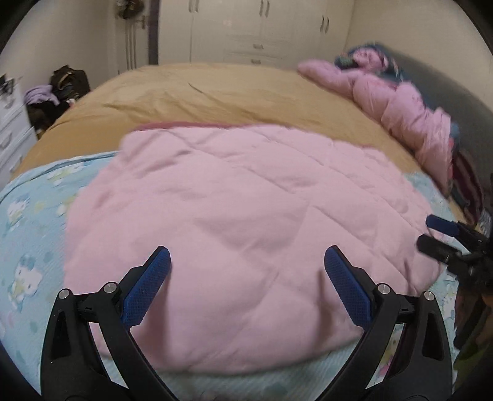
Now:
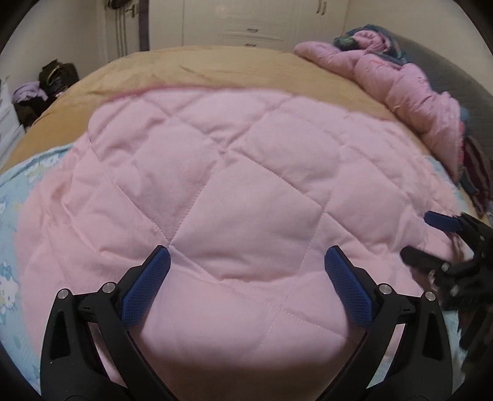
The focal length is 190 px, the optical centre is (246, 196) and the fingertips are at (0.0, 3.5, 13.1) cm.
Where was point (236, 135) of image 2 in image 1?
[241, 157]
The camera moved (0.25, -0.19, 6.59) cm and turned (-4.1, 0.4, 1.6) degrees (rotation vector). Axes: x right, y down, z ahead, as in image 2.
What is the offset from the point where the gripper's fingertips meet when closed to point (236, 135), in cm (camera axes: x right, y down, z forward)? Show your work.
In image 1: (241, 157)
Lens distortion: too large to triangulate
Depth by eye ≈ 13.2 cm
Right of the camera ≈ -0.7 cm
Down from the camera ≈ -4.4 cm
From the fingertips = (right, down, depth) - fingertips = (-0.7, -4.4, 13.2) - (0.0, 3.5, 13.1) = (-0.7, -7.9, 0.1) cm
Would closing now pinch that exact spot? no
